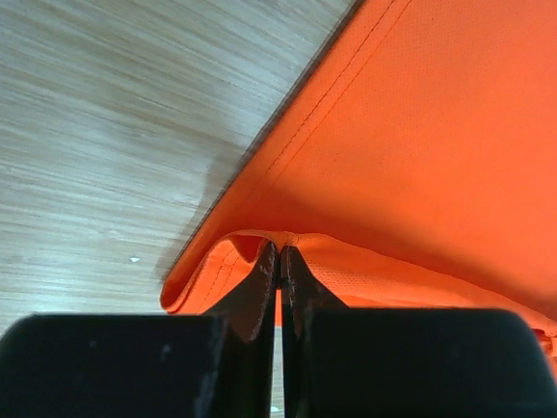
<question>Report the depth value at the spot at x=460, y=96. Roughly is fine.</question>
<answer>19 cm.</answer>
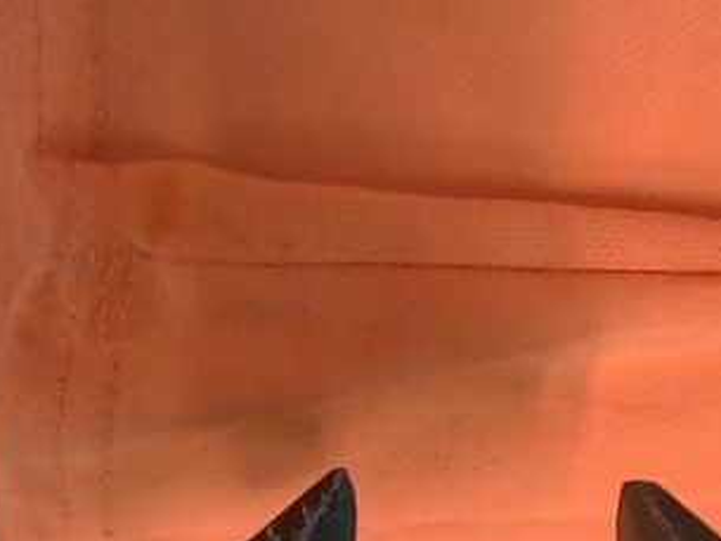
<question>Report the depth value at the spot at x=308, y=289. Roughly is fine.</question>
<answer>15 cm.</answer>
